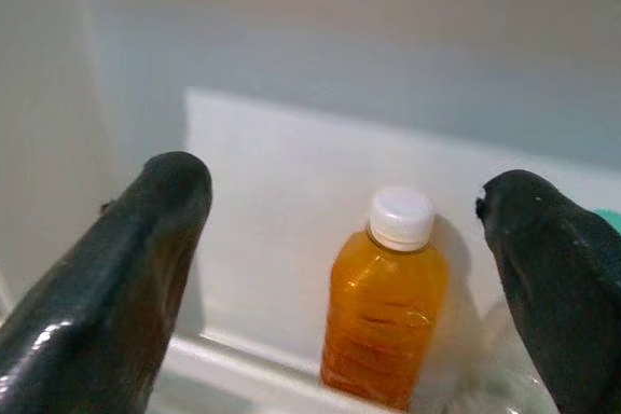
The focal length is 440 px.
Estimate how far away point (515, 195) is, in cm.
8.8
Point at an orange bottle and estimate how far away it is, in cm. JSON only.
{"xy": [388, 277], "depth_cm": 21.0}
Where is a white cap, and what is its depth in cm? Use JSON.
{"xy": [403, 212], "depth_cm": 19.9}
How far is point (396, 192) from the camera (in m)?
0.204
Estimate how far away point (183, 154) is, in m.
0.094
